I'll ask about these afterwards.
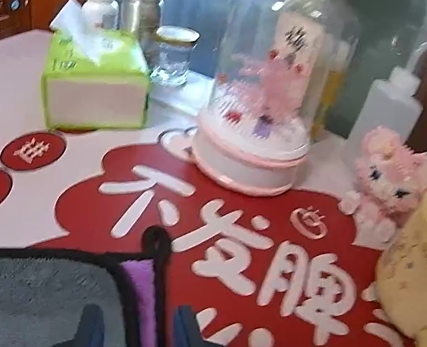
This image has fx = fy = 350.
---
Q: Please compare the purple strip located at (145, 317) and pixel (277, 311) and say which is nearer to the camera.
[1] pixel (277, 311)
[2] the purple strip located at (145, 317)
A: 2
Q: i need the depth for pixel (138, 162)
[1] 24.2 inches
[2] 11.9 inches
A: 2
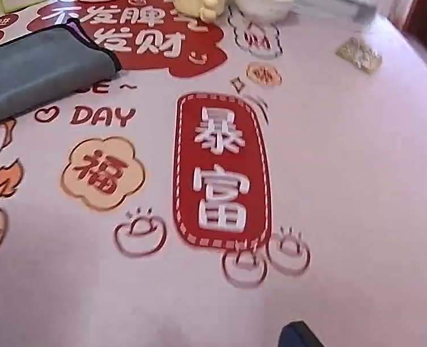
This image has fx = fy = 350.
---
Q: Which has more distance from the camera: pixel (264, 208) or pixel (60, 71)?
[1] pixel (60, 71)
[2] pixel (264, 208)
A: 1
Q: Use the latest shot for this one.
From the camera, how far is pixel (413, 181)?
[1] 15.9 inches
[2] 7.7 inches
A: 1
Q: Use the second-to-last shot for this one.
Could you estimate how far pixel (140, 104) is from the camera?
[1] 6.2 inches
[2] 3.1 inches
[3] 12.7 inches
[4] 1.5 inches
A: 3
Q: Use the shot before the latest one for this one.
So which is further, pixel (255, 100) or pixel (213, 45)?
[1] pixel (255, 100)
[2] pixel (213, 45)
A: 2
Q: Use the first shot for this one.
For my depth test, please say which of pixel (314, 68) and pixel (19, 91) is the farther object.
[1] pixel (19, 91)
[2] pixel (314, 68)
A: 1
